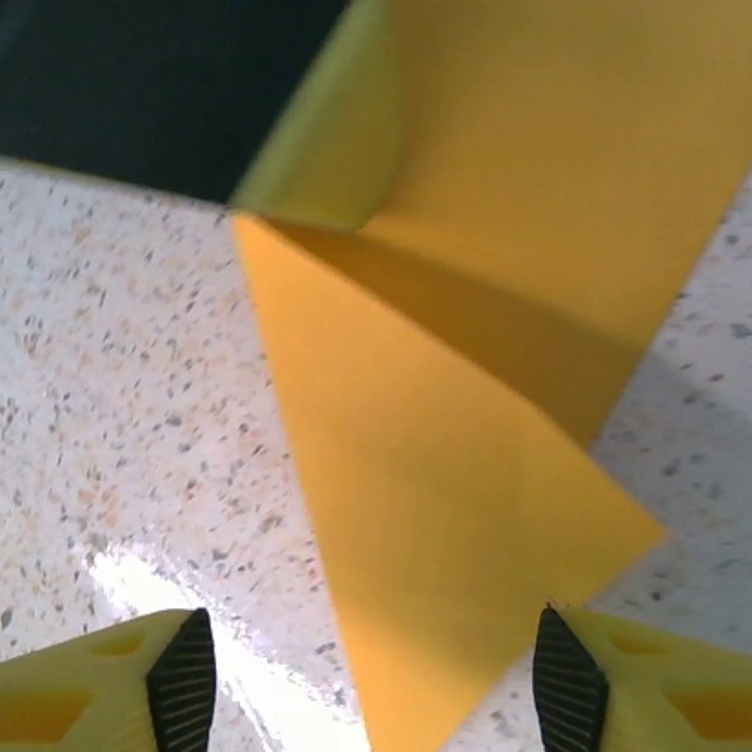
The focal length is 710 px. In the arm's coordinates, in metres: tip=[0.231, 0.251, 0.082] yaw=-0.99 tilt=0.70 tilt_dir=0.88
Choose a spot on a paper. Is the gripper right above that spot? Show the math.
Paper: at (598, 84)
Going straight down, the gripper lands at: (450, 594)
Offset right in the picture ≈ 0.041 m
Offset up in the picture ≈ 0.120 m
Picture right, in the arm's axes = (cos(yaw), sin(yaw)) = (cos(-0.99), sin(-0.99)) = (0.549, -0.836)
Picture up, in the arm's axes = (-sin(yaw), cos(yaw)) = (0.836, 0.549)
Move = offset right × picture right + offset up × picture up = 0.041 × (0.549, -0.836) + 0.120 × (0.836, 0.549) = (0.123, 0.032) m
Target = tip + move = (0.231, 0.251) + (0.123, 0.032) = (0.354, 0.283) m
Length of the move = √(0.123² + 0.032²) = 0.127 m
Lined up (within 0.02 m)? 0.127 ≥ 0.02, so no
